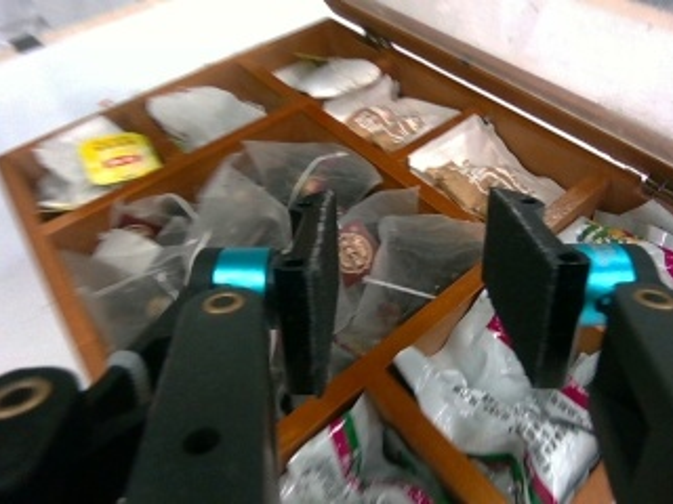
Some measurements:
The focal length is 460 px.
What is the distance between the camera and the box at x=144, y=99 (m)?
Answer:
Approx. 0.240 m.
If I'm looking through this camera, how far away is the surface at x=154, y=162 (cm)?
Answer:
Approx. 21.0 cm.
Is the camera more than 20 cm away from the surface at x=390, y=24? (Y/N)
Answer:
Y.
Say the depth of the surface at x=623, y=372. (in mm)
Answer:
Approx. 68 mm.
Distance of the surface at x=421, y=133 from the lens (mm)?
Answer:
Approx. 205 mm.
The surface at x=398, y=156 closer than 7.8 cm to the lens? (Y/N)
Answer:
N.
